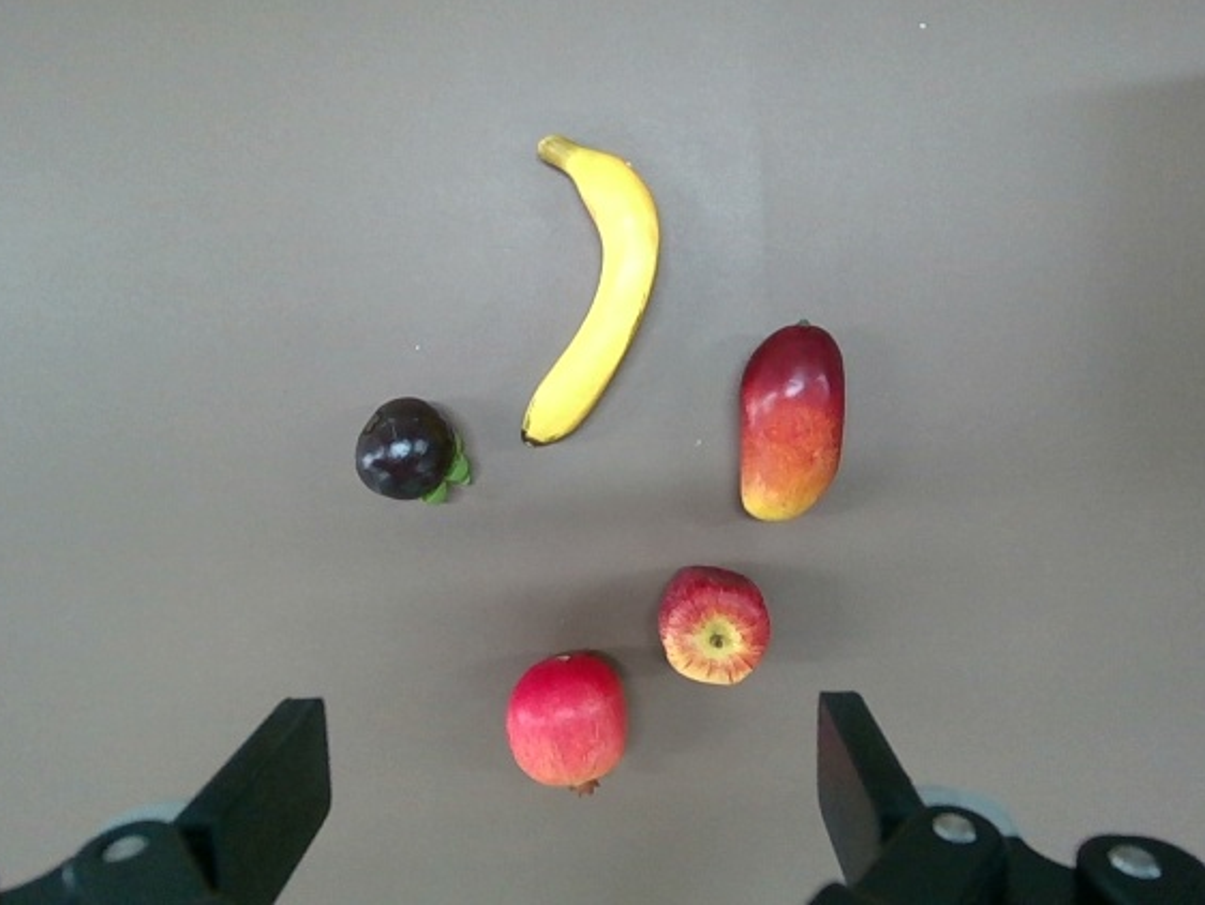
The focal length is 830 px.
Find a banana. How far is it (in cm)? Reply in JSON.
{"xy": [616, 198], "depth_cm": 49.7}
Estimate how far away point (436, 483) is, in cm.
51.0
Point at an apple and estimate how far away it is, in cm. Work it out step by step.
Position in the image: (712, 614)
Opposite edges: (713, 567), (713, 683)
Size in pixels = 683 - 567 = 116 px
Real size ≈ 6.8 cm
Depth = focal length * real size / size in pixels = 830 * 6.8 / 116 = 48.7 cm
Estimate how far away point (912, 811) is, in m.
0.11
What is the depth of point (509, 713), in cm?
51.4
